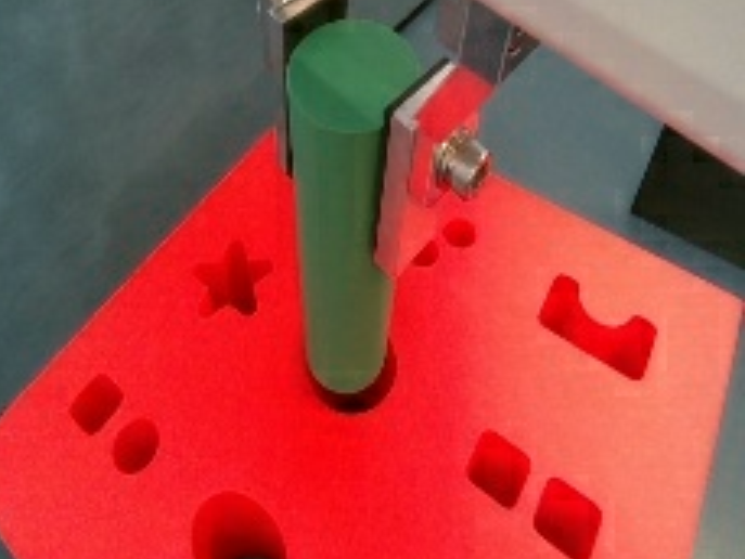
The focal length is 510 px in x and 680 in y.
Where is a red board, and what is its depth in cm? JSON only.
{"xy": [515, 521], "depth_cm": 17.2}
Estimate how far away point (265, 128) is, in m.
0.352
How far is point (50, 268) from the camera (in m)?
0.276
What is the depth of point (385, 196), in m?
0.126
